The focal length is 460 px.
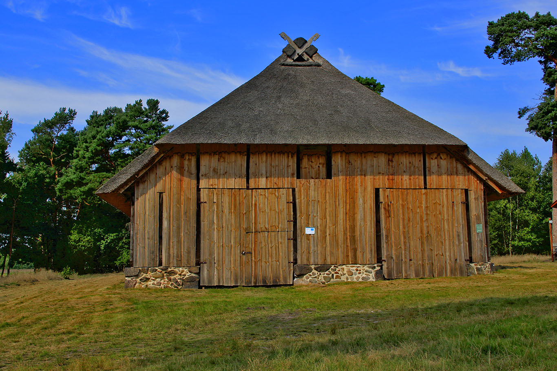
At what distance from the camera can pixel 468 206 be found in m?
16.1

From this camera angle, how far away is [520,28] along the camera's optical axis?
29.3m

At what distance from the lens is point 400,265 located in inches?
606

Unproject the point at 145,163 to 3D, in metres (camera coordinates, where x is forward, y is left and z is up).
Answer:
(14.92, 4.27, 0.72)

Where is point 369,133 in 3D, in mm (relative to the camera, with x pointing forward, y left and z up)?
(15219, -2992, 1720)

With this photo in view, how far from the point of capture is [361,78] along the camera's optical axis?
29.7m

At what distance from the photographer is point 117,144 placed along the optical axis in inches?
1347

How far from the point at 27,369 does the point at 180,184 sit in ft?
31.1

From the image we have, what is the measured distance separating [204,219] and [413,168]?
7.22m

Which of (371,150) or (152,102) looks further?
(152,102)

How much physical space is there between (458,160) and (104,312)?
12.1m

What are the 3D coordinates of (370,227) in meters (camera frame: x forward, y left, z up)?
(15.43, -3.07, -1.39)

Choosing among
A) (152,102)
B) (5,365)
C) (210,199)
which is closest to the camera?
(5,365)

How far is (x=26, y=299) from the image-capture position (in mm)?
13133

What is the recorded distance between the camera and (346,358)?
5105mm

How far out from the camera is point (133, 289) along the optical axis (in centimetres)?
1459

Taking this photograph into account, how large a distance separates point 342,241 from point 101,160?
24.2 m

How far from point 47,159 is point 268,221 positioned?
2948cm

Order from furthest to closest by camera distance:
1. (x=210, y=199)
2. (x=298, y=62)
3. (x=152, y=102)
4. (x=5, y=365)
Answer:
1. (x=152, y=102)
2. (x=298, y=62)
3. (x=210, y=199)
4. (x=5, y=365)

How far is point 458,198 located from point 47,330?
1285cm

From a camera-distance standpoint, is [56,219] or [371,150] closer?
[371,150]

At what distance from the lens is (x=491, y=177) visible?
15.8m

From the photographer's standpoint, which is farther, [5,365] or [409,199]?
[409,199]
